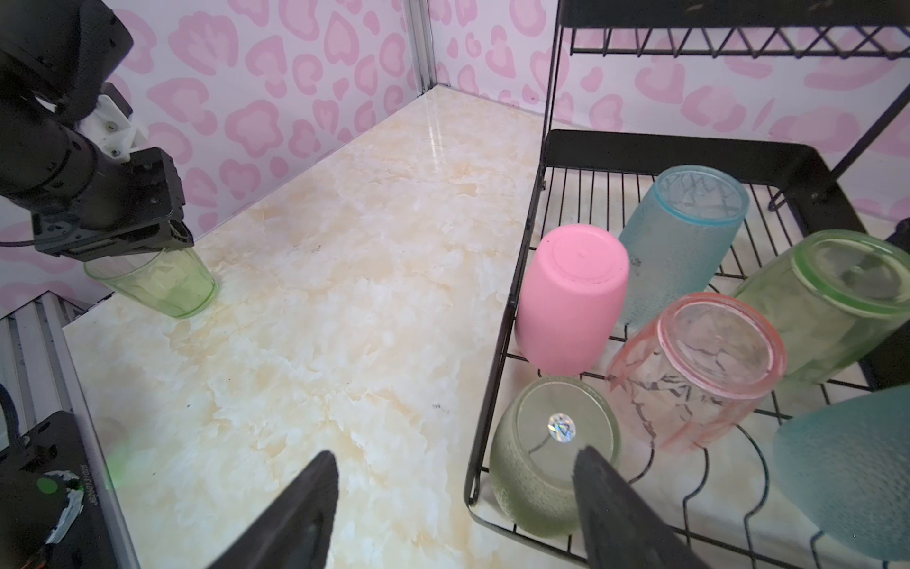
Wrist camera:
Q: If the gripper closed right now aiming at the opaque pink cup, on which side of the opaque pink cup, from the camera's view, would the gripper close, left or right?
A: Left
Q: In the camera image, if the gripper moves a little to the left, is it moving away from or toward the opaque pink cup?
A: Away from
